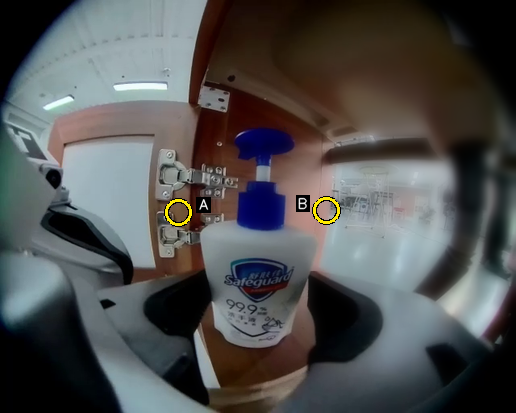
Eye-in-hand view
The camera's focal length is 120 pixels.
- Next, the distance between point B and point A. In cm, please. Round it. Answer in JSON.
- {"value_cm": 37}
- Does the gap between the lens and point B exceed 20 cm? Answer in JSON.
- {"value": true}
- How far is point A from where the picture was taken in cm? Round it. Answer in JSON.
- {"value_cm": 14}
